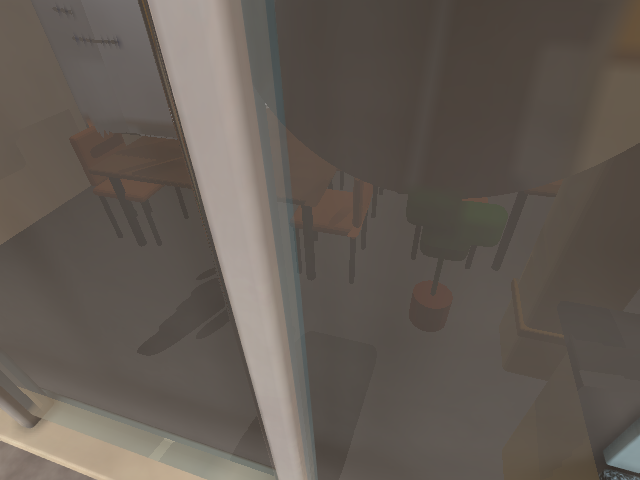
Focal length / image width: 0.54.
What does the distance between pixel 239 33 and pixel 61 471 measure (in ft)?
7.437

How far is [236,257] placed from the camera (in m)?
0.370

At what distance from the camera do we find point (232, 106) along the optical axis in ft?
0.892

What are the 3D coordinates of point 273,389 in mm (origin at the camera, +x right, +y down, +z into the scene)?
(-67, 215, 524)

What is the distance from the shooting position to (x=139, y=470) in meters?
1.134

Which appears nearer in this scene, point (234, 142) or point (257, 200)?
point (234, 142)

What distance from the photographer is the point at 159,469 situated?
113.4 centimetres

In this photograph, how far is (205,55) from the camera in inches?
9.83

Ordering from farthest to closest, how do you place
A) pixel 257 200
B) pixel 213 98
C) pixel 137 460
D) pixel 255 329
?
pixel 137 460
pixel 255 329
pixel 257 200
pixel 213 98

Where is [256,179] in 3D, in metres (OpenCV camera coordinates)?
(-0.056, -0.053, 0.319)

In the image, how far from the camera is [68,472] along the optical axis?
5.690 ft

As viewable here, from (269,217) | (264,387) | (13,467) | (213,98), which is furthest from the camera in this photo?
(13,467)

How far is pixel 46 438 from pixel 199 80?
58.37 inches

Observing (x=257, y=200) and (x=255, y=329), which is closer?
(x=257, y=200)

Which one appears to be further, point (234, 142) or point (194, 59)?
point (234, 142)

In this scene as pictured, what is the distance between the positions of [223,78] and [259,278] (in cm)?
19.8

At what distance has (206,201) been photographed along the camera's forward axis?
0.336m

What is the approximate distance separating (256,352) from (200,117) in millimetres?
309

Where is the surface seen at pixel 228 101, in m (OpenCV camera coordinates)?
(-0.067, -0.102, 0.268)

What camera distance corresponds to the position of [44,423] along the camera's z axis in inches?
49.49

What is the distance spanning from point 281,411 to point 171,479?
820 mm

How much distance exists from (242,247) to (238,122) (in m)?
0.125

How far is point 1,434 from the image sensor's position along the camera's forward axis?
1.233m
